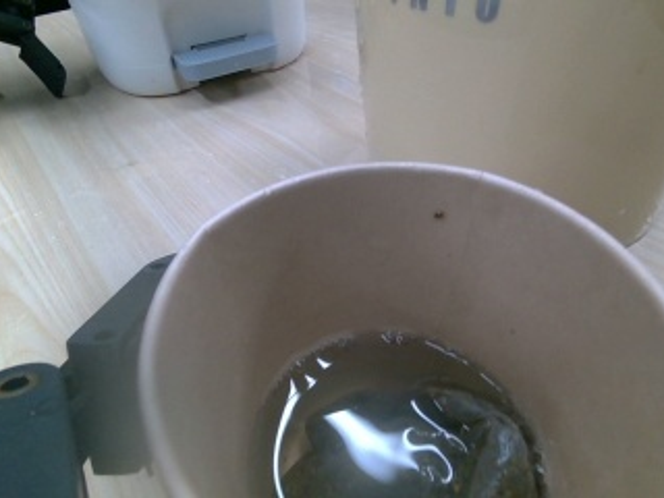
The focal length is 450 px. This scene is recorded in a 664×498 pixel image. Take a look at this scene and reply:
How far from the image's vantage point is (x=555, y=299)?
8.3cm

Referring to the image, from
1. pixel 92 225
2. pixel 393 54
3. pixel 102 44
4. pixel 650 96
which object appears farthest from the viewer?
pixel 102 44

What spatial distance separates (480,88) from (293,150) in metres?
0.132

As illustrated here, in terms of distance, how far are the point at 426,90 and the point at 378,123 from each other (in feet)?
0.118

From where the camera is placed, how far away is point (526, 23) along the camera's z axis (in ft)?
0.401

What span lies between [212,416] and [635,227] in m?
0.177

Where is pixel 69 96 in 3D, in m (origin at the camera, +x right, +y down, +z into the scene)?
(-0.194, -0.113, 0.328)

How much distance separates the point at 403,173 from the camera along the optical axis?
0.088 metres

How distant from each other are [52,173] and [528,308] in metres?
0.259

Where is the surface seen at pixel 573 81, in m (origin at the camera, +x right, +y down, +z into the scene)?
(0.069, -0.048, 0.129)

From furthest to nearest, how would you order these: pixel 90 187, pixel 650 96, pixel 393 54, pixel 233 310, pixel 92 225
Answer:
pixel 90 187 → pixel 92 225 → pixel 393 54 → pixel 650 96 → pixel 233 310

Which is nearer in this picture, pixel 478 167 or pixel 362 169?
pixel 362 169

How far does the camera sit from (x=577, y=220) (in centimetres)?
7.4

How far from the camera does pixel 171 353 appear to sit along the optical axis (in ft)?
0.197

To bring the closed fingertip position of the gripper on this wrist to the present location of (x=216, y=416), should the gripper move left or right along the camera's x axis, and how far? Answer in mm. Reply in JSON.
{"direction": "left", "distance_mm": 26}

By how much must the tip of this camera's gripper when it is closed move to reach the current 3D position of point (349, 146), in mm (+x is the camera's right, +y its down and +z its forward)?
(3, -66, 142)

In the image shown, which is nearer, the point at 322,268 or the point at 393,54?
the point at 322,268

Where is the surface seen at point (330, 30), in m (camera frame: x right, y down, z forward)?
(-0.001, -0.200, 0.410)

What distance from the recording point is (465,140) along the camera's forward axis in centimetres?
15.5

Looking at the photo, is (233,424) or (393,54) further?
(393,54)

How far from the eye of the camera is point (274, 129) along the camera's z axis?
0.273 meters

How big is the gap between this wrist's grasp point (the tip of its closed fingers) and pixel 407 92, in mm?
82

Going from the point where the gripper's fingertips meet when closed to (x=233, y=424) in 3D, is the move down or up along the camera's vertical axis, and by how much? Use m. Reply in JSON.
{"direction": "down", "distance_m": 0.022}

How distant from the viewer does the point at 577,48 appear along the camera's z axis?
0.400 feet

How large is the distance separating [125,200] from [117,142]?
0.222 ft

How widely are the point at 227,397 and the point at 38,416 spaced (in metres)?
0.029

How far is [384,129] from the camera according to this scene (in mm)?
184
